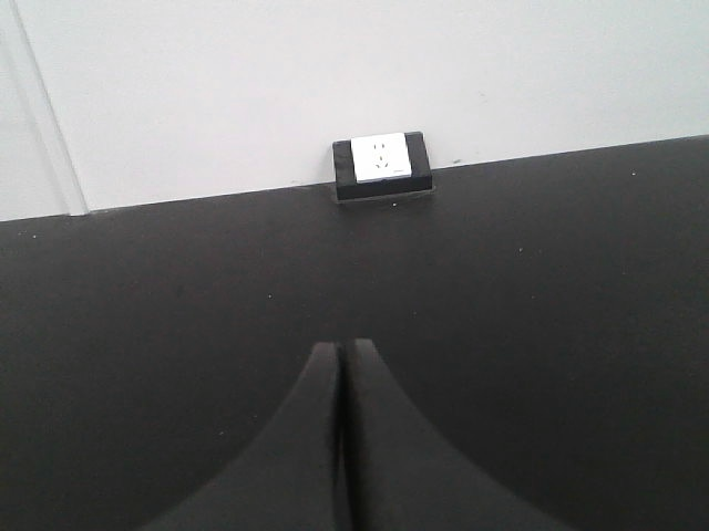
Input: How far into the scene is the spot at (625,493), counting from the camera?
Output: Approx. 342 mm
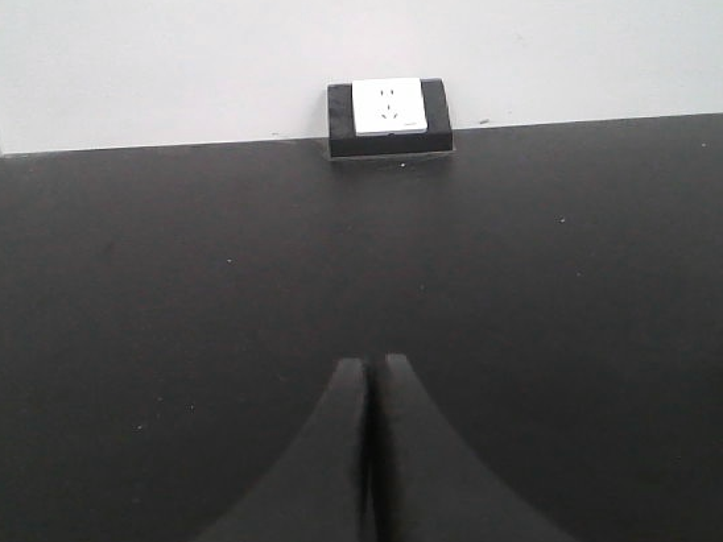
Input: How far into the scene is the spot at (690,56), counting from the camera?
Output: Approx. 809 mm
